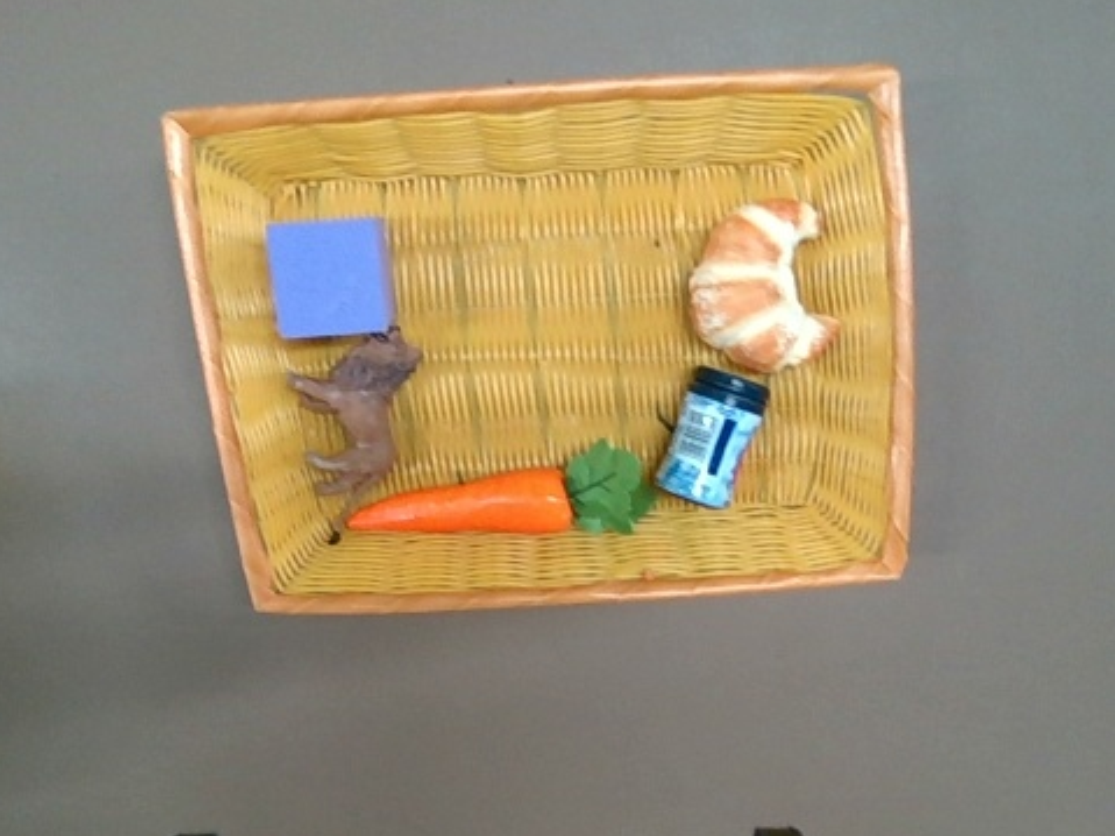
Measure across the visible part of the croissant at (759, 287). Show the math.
Actual span ≈ 9.5 cm
Edges: (744, 207), (775, 372)
Span in the image = √((775 - 744)² + (372 - 207)²) = 168 px
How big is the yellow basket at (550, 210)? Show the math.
Actual span ≈ 39.1 cm
Edges: (206, 368), (912, 319)
Span in the image = √((912 - 206)² + (368 - 319)²) = 708 px
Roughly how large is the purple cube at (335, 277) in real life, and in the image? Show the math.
Actual span ≈ 6.2 cm
Edges: (272, 282), (388, 273)
Span in the image = √((388 - 272)² + (282 - 273)²) = 116 px
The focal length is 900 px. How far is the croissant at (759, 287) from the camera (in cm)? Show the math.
Depth = focal length × actual span / span in the image = 900 × 9.5 / 168 = 50.9 cm
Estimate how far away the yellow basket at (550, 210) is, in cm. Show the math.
Depth = focal length × actual span / span in the image = 900 × 39.1 / 708 = 49.7 cm
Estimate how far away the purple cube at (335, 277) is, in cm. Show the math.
Depth = focal length × actual span / span in the image = 900 × 6.2 / 116 = 48.1 cm
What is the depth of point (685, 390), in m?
0.565
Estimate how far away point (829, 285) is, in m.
0.535
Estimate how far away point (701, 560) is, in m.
0.547
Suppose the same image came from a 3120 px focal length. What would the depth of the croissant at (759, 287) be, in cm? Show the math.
Depth = focal length × actual span / span in the image = 3120 × 9.5 / 168 = 176.4 cm
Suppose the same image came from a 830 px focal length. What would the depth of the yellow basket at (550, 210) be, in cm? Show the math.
Depth = focal length × actual span / span in the image = 830 × 39.1 / 708 = 45.8 cm
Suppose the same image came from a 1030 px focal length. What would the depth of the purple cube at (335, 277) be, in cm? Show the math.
Depth = focal length × actual span / span in the image = 1030 × 6.2 / 116 = 55.1 cm
